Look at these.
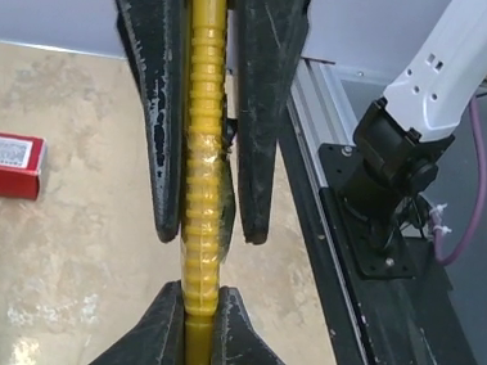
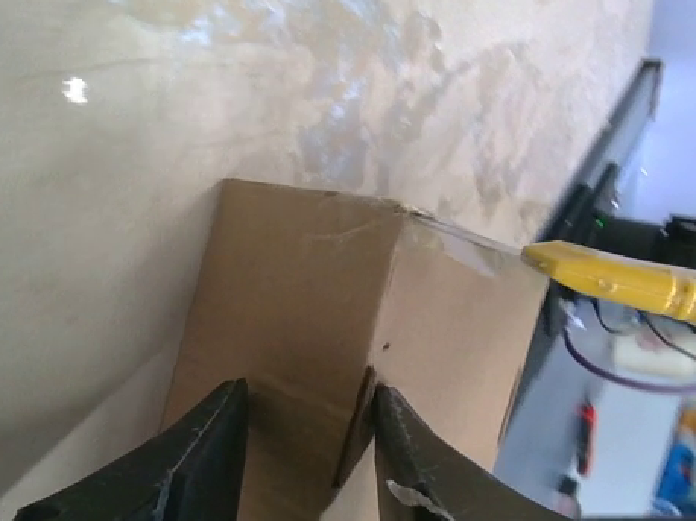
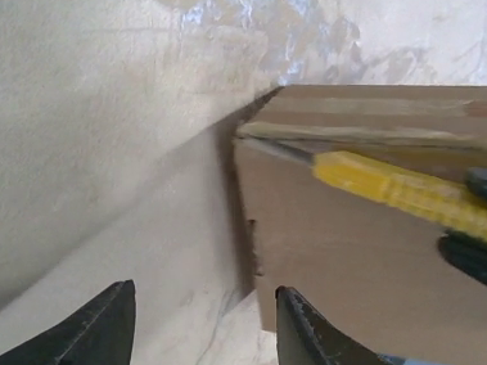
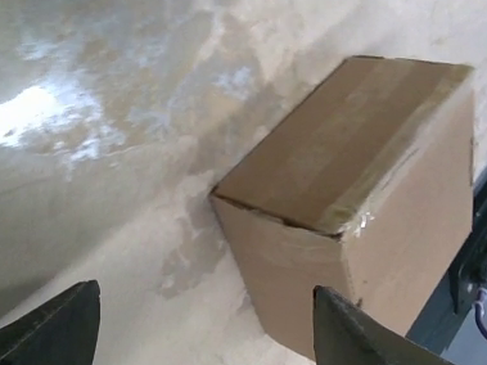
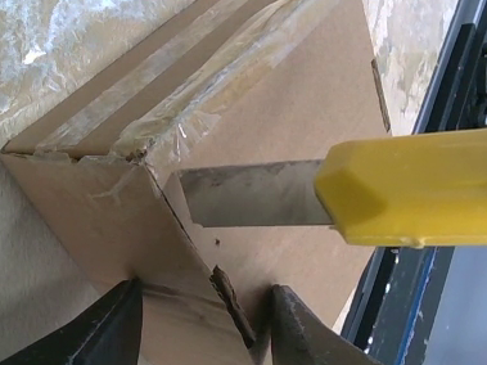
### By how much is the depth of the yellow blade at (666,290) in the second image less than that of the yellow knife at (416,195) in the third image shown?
27 mm

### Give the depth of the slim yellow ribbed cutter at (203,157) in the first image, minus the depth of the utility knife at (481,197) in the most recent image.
45 mm

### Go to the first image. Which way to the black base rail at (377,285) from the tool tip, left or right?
Right

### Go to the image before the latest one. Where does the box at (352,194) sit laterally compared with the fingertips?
Right by 52 mm

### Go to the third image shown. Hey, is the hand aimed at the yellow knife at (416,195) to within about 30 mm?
No

